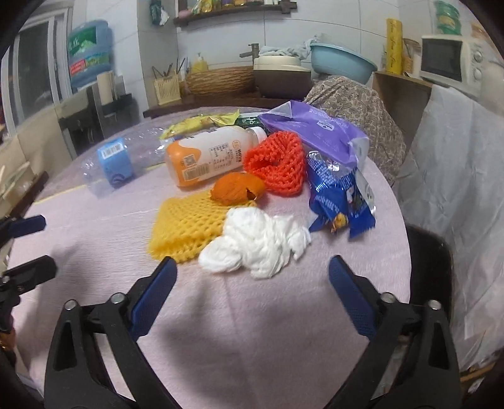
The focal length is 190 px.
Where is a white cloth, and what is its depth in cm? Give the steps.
Pixel: (256, 240)
Endpoints: (217, 237), (304, 250)
Size in the image = sqrt((304 - 217)^2 + (250 - 237)^2) = 88 px
Actual size ≈ 6.9 cm
Depth = focal length * actual size / size in the image = 190 * 6.9 / 88 = 14.9 cm
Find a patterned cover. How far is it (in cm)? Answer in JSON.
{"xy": [342, 97], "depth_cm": 62.8}
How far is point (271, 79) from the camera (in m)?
0.641
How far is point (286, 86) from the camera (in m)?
0.650
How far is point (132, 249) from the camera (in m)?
0.170
